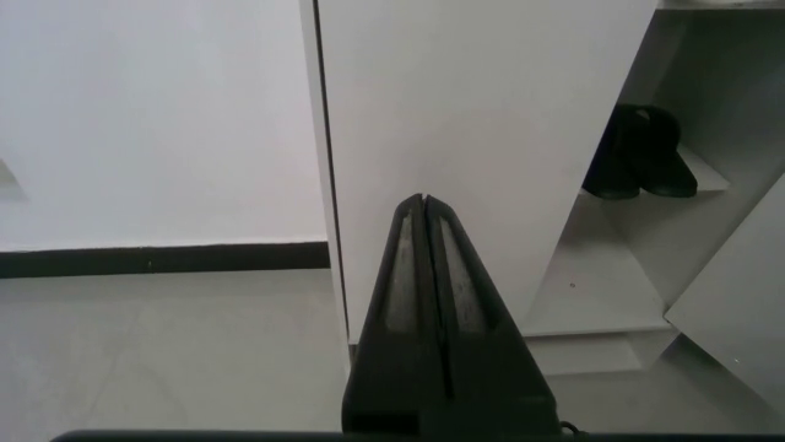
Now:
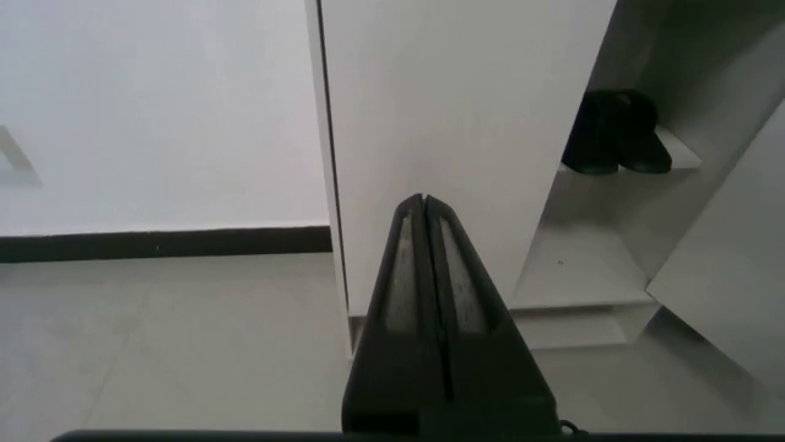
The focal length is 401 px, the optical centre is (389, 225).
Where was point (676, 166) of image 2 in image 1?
[701, 188]
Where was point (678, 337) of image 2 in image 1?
[696, 363]
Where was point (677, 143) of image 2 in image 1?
[701, 163]
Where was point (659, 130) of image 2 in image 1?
[681, 150]
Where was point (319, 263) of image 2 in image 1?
[317, 280]
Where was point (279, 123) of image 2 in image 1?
[276, 137]
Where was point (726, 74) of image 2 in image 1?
[759, 91]
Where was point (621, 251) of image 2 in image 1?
[636, 273]
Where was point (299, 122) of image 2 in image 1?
[298, 135]
